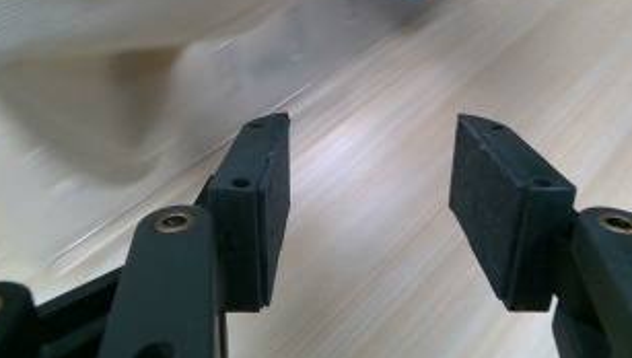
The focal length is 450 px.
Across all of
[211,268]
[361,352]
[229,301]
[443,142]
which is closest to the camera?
[211,268]

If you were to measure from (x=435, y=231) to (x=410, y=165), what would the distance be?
37mm

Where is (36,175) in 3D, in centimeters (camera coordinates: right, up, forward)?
(-9.9, 0.1, 16.5)

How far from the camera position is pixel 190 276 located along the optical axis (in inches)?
2.52

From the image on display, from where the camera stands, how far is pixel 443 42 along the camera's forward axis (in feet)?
0.875

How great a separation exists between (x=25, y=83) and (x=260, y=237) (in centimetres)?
10.1

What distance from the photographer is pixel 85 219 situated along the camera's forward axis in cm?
19.5

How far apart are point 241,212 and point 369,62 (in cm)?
19.8

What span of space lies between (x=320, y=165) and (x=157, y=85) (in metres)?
0.083

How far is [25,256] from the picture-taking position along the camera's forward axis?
0.202 m

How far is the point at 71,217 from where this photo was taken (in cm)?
18.9

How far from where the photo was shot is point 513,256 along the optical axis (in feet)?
0.267

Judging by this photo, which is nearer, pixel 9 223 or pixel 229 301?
pixel 229 301

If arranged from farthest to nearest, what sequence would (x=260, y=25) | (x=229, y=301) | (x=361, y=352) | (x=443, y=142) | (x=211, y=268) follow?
(x=443, y=142) > (x=260, y=25) > (x=361, y=352) > (x=229, y=301) > (x=211, y=268)

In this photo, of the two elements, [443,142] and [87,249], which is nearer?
[87,249]

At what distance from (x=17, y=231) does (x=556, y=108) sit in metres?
0.256

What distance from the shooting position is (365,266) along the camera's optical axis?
19.0 centimetres

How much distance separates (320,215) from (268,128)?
102 millimetres

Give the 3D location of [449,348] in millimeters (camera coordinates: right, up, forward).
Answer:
(51, -64, 169)

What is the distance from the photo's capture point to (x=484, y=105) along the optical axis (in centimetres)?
23.6

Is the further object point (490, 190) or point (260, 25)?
point (260, 25)

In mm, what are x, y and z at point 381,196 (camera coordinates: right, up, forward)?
(31, -8, 208)

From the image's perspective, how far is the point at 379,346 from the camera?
171 mm
